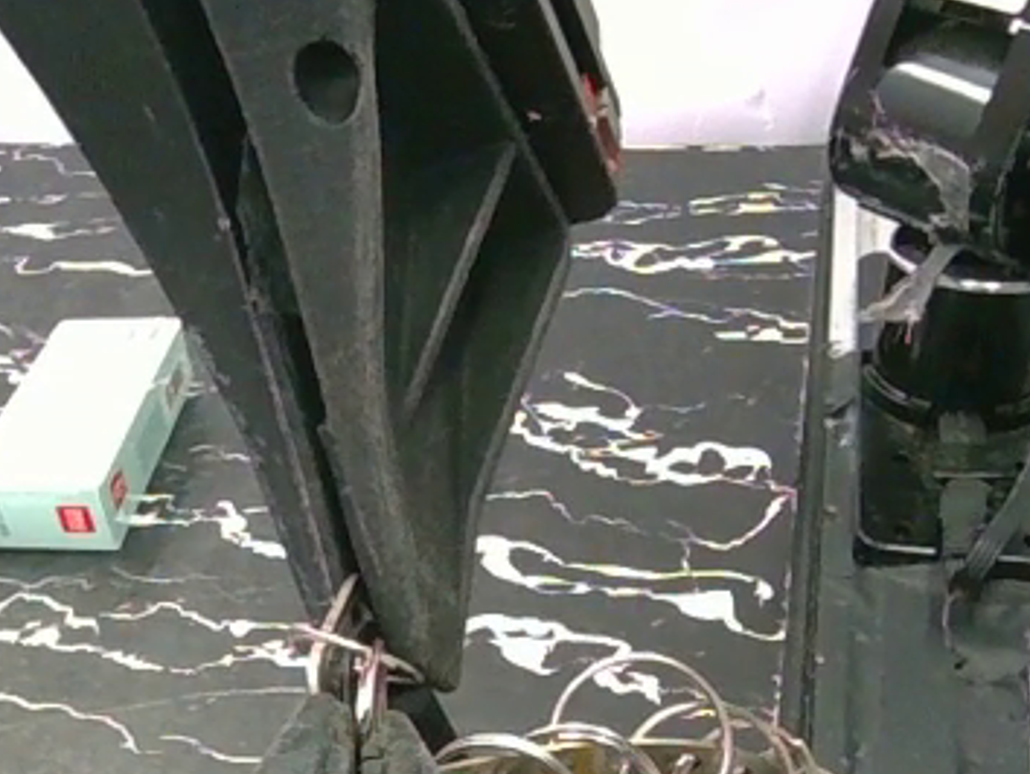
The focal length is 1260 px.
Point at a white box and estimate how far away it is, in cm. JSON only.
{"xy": [77, 437], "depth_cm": 47.3}
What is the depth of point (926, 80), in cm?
37.9
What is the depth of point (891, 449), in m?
0.444
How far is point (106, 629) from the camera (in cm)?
43.5
